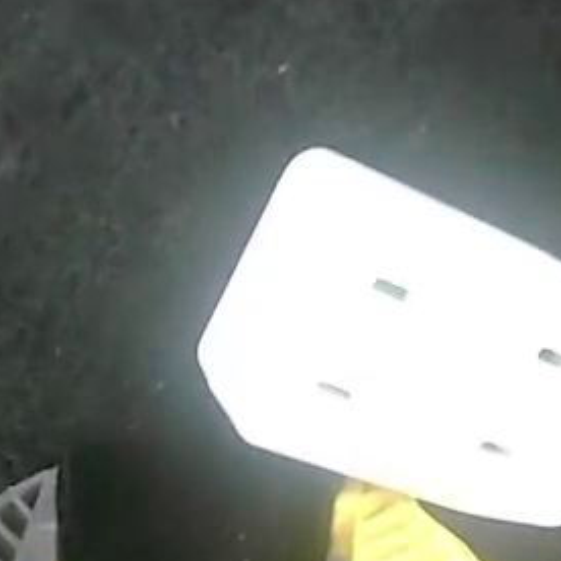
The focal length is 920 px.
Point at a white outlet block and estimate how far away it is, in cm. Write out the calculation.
Position in the image: (395, 344)
Edge pixels: (382, 484), (503, 233)
Size in pixels = sqrt((503 - 382)^2 + (484 - 233)^2) = 279 px
Actual size: about 2.8 cm
Distance from the camera = focal length * actual size / size in pixels = 920 * 2.8 / 279 = 9.2 cm
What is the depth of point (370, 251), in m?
0.086
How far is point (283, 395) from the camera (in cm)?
9.2
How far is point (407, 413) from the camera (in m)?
0.095
